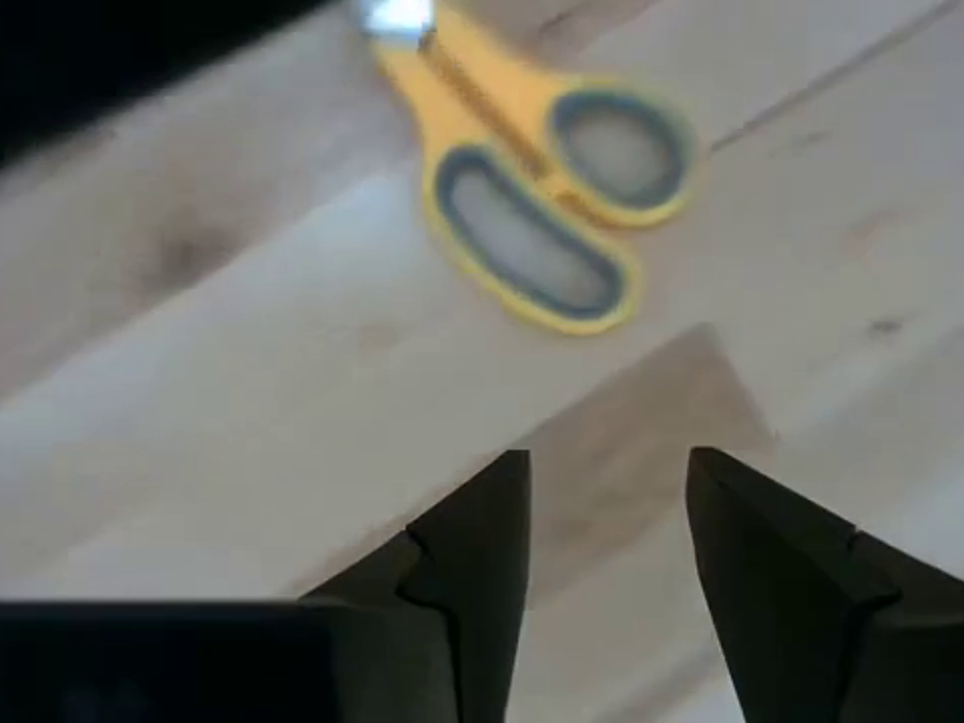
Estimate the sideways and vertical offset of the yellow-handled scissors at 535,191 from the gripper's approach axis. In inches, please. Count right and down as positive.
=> (-0.6, -1.5)
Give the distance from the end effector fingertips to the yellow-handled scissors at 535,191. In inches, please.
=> 4.3
